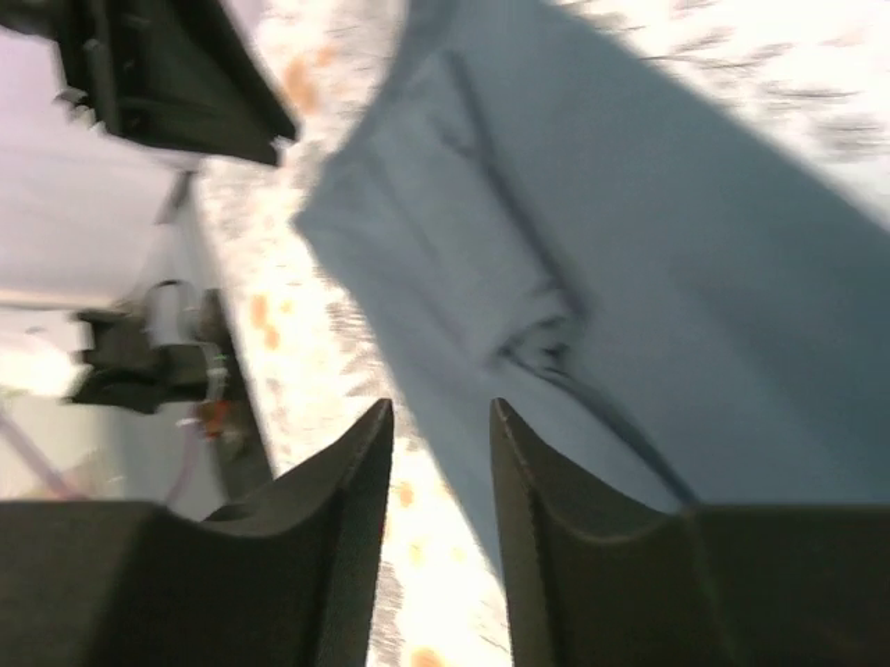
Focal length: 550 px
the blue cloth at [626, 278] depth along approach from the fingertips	106 millimetres
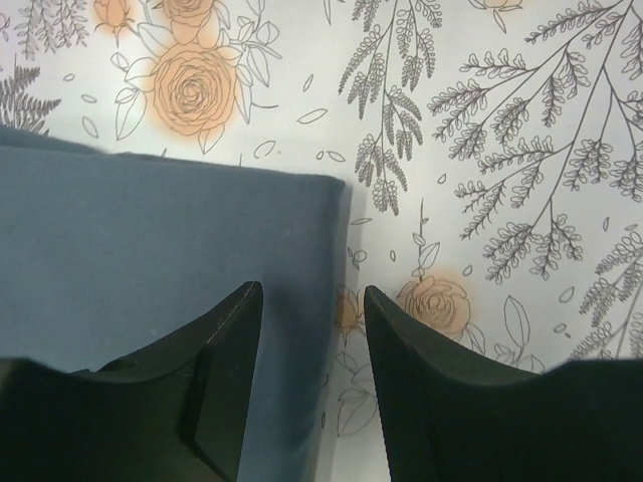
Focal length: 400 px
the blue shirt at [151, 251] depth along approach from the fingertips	28 millimetres
